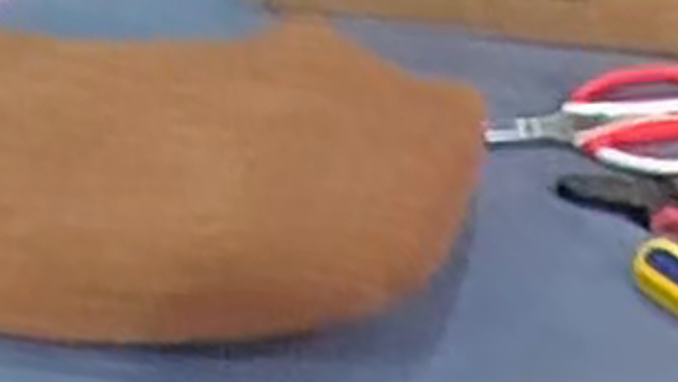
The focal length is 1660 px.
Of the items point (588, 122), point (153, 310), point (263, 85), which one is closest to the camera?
point (153, 310)

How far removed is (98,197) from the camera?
822mm

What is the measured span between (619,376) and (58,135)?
12.18 inches

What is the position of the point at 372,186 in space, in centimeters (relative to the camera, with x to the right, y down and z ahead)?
(1.6, -0.2, 82.6)

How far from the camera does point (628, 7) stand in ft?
3.433

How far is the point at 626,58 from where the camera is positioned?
104.2 cm

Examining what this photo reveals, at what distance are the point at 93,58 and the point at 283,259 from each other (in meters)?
0.209

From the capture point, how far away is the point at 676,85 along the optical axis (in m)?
1.004

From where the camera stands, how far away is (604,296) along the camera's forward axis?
0.853 meters

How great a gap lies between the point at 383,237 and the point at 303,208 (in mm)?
41

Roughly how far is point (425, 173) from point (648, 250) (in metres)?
0.123

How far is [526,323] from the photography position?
32.10 inches

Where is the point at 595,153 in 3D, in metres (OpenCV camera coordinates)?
(0.146, -0.021, 0.957)

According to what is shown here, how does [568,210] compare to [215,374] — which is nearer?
[215,374]

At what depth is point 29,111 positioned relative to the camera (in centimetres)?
87.6

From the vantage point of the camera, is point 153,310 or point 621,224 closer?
point 153,310

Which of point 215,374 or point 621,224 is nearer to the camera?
point 215,374

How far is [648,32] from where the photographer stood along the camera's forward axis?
3.470 ft

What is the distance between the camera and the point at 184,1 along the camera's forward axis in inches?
44.49

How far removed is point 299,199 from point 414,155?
0.073 meters

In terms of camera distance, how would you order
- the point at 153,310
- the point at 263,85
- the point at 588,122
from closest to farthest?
1. the point at 153,310
2. the point at 263,85
3. the point at 588,122

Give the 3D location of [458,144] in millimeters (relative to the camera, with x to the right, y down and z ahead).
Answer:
(62, -24, 867)

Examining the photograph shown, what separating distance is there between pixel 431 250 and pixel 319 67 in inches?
5.58
